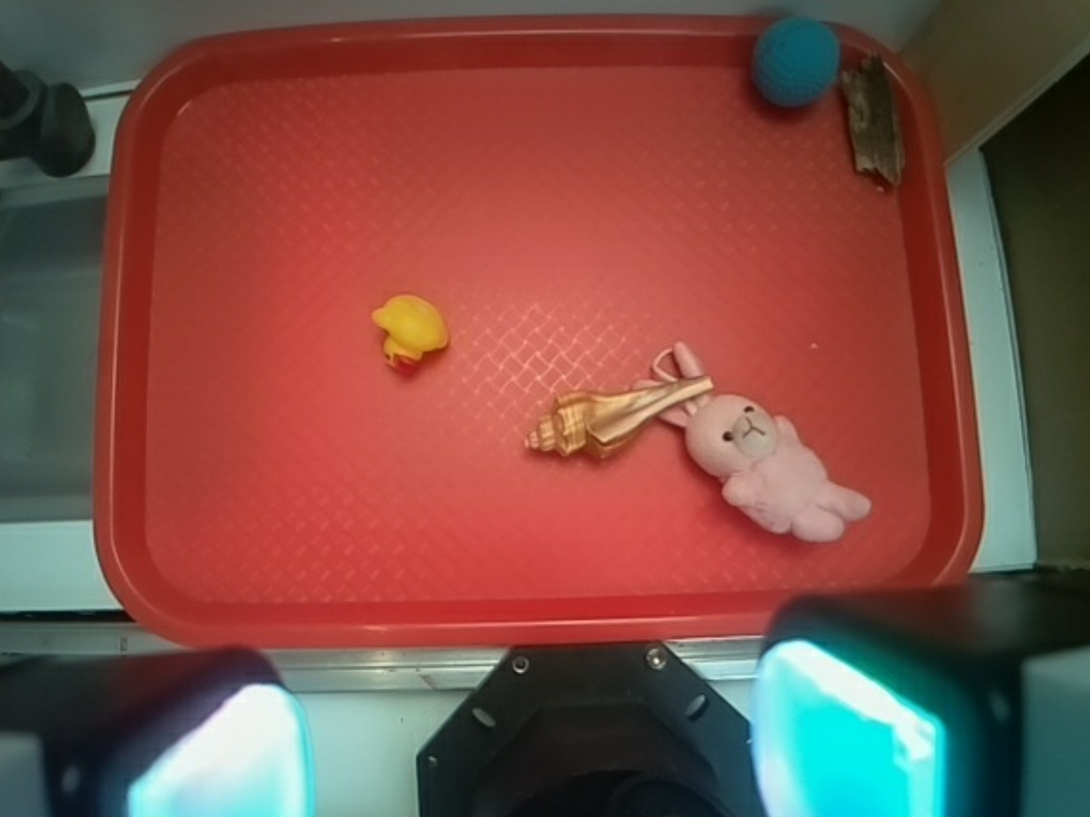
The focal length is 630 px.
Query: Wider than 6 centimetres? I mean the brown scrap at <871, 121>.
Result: nope
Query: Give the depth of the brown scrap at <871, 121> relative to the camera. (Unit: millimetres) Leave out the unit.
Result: 288
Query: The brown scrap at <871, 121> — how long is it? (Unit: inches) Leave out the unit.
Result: 2
